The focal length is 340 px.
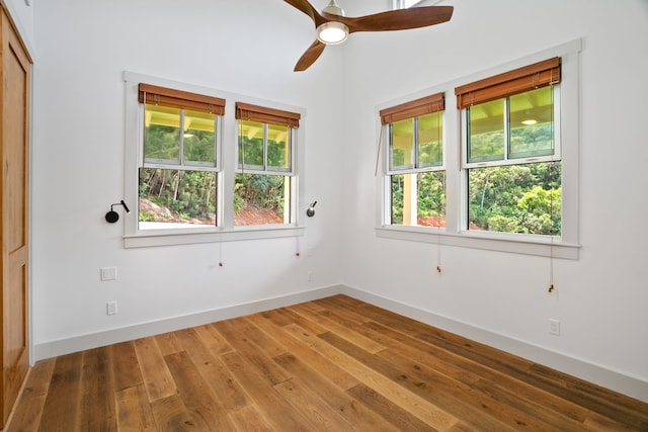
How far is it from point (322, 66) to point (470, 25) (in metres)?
1.87

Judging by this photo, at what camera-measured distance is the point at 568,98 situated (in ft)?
8.25

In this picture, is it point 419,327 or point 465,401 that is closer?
point 465,401

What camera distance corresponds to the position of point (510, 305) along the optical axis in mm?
2873

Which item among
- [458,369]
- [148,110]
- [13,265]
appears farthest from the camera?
[148,110]

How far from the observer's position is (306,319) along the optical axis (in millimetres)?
3695

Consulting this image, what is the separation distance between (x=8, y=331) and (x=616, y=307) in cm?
392

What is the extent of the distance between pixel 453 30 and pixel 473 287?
96.8 inches

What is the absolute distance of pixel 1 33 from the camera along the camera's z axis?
1.83 metres

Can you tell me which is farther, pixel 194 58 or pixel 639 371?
pixel 194 58

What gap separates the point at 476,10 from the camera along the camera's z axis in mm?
3074

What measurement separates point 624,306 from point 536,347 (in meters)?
0.69

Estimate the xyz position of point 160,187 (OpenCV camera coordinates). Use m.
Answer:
(-1.63, -0.28, 3.38)

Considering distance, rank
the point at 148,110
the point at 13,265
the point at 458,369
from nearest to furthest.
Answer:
the point at 13,265 → the point at 458,369 → the point at 148,110

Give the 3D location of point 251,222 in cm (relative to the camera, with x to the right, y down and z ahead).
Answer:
(-85, 7, 397)

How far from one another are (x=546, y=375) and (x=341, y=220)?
2799 millimetres

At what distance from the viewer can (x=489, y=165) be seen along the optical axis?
3.04 meters

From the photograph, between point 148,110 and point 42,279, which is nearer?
point 42,279

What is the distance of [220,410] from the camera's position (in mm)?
2102

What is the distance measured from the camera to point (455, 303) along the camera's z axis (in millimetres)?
3299

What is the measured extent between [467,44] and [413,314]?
9.00ft

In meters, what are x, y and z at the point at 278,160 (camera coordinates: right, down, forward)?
(-0.55, -0.68, 4.12)

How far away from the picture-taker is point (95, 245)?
2955mm
